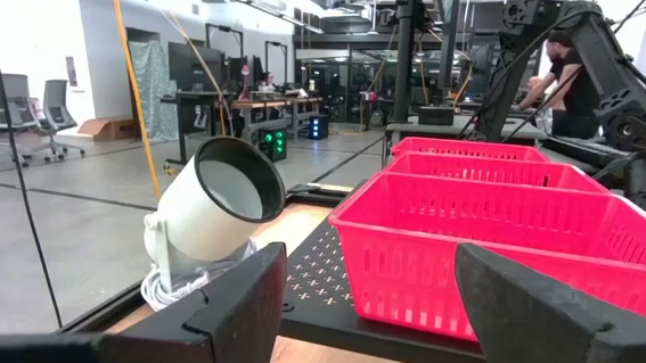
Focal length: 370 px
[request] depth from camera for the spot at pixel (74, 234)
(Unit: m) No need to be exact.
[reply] 2.94
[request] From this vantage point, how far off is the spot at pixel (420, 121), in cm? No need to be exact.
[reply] 133
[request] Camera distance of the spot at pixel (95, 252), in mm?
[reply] 2663
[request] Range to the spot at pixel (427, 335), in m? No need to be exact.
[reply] 0.19
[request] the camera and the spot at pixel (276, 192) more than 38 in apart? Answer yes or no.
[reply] no
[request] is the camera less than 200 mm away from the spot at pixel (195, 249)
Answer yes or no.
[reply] no
